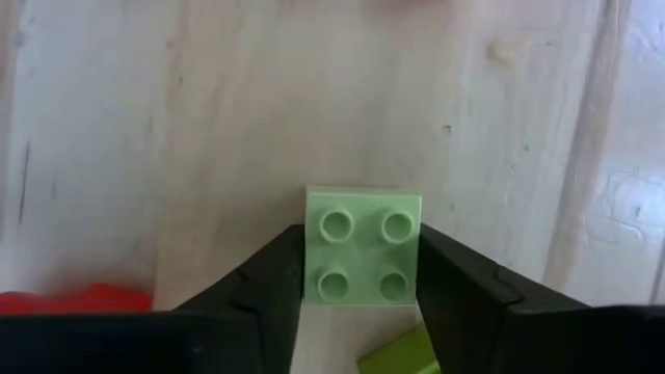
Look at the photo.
Input: The spot at pixel 473,256 and the spot at pixel 208,87: which of them is farther from the lens?
Output: The spot at pixel 208,87
Input: how far away is the light green four-stud brick at 363,244 from the camera in this shot
[mm]
Output: Roughly 93 millimeters
Input: The spot at pixel 442,115 is how far from the camera in mm?
Output: Roughly 110 millimeters
Input: The spot at pixel 57,18 — depth in mm?
Output: Roughly 98 millimeters
